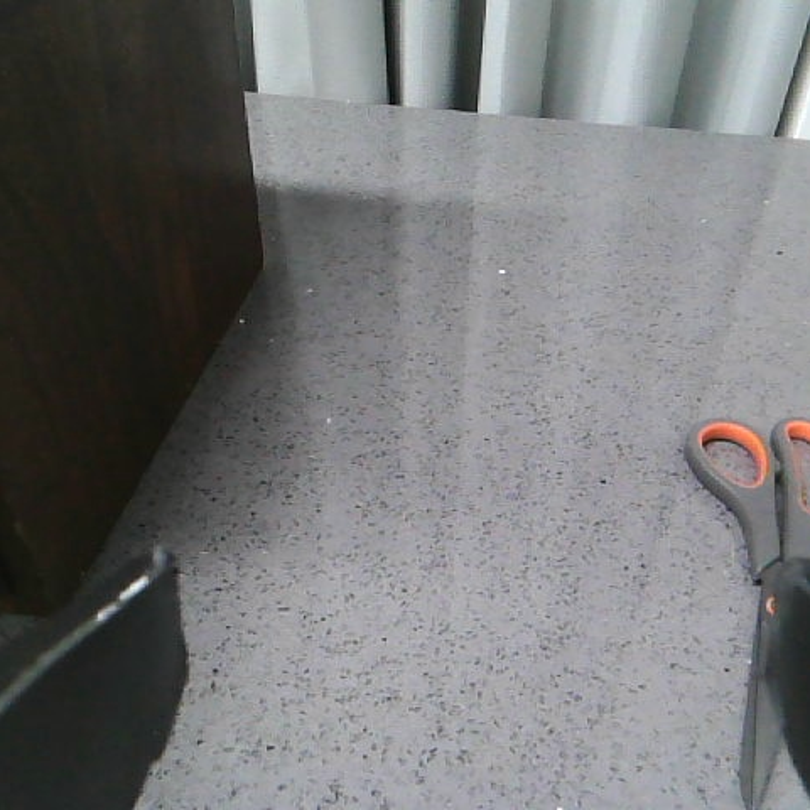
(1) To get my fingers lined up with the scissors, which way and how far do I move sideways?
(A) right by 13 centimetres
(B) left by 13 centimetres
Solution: A
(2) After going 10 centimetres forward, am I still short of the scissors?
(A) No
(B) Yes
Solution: B
